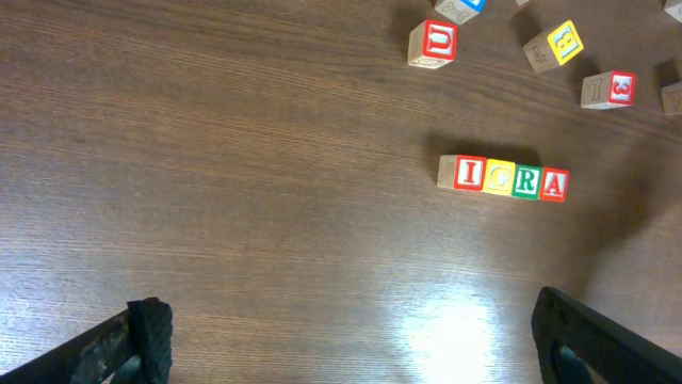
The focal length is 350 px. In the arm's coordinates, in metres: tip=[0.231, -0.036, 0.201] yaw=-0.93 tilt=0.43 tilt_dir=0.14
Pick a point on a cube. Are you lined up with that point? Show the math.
Cube: at (607, 86)
Spot straight below the gripper: (288, 211)
Error right in the picture ≈ 0.303 m
Error up in the picture ≈ 0.118 m
Picture right, in the arm's axes = (cos(yaw), sin(yaw)) = (cos(-0.93), sin(-0.93)) = (0.598, -0.802)
Picture up, in the arm's axes = (-sin(yaw), cos(yaw)) = (0.802, 0.598)
Move = error right × picture right + error up × picture up = 0.303 × (0.598, -0.802) + 0.118 × (0.802, 0.598) = (0.276, -0.172) m
New position = tip + move = (0.231, -0.036) + (0.276, -0.172) = (0.507, -0.208) m
Distance to move = √(0.276² + (-0.172)²) = 0.325 m
Lined up (within 0.02 m)? 0.325 ≥ 0.02, so no
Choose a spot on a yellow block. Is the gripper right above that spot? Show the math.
Yellow block: at (501, 170)
Spot straight below the gripper: (288, 211)
Error right in the picture ≈ 0.189 m
Error up in the picture ≈ 0.038 m
Picture right, in the arm's axes = (cos(yaw), sin(yaw)) = (cos(-0.93), sin(-0.93)) = (0.598, -0.802)
Picture up, in the arm's axes = (-sin(yaw), cos(yaw)) = (0.802, 0.598)
Move = error right × picture right + error up × picture up = 0.189 × (0.598, -0.802) + 0.038 × (0.802, 0.598) = (0.143, -0.129) m
New position = tip + move = (0.231, -0.036) + (0.143, -0.129) = (0.374, -0.165) m
Distance to move = √(0.143² + (-0.129)²) = 0.193 m
Lined up (within 0.02 m)? 0.193 ≥ 0.02, so no
